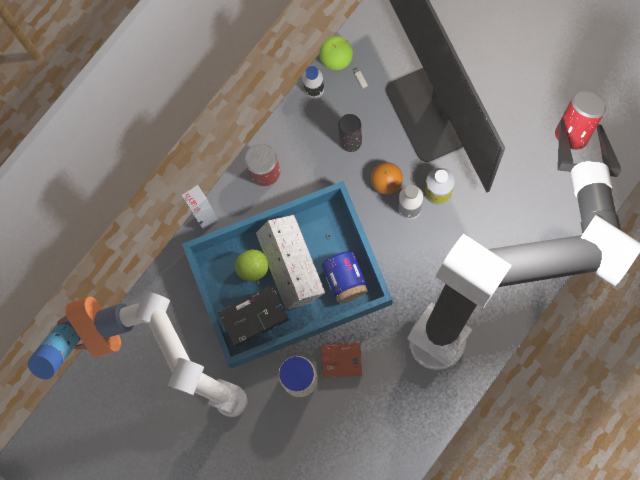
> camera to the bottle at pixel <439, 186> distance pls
About 2.62 m from the camera.
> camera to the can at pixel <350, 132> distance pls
About 2.64 m from the camera.
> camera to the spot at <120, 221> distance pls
About 3.40 m from the camera.
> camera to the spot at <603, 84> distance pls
About 2.78 m from the camera.
